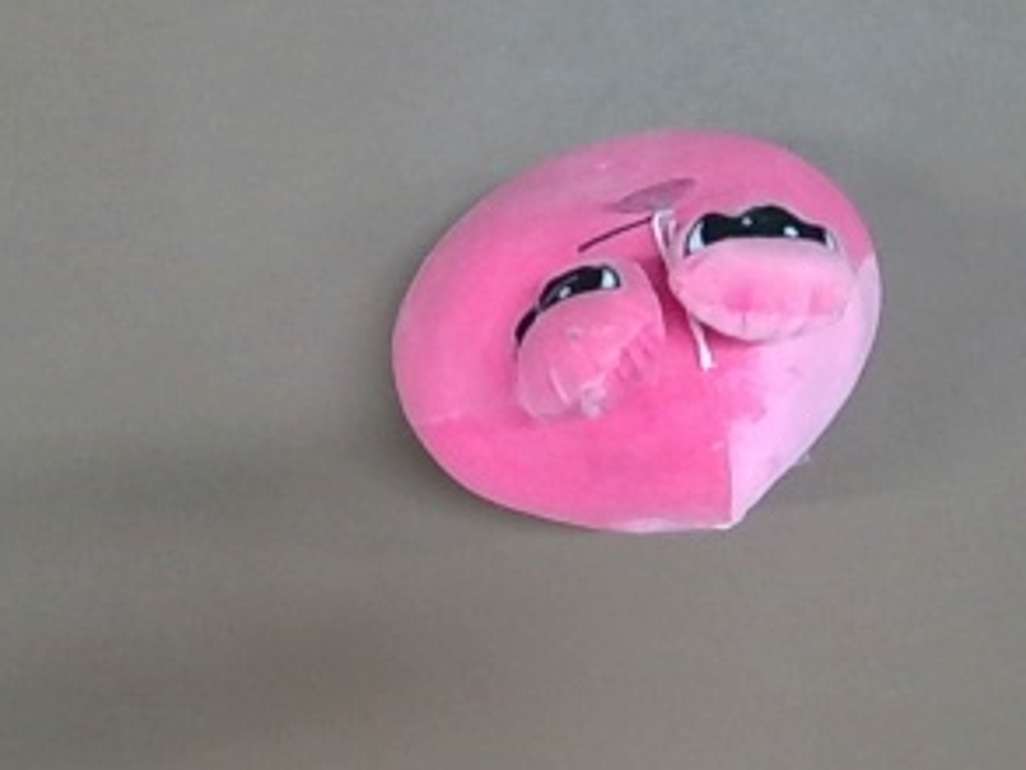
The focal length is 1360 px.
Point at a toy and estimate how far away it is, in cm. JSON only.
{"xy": [642, 327], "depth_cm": 40.7}
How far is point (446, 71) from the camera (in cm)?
57.9
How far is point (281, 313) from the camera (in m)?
0.600
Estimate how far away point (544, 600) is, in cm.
62.2
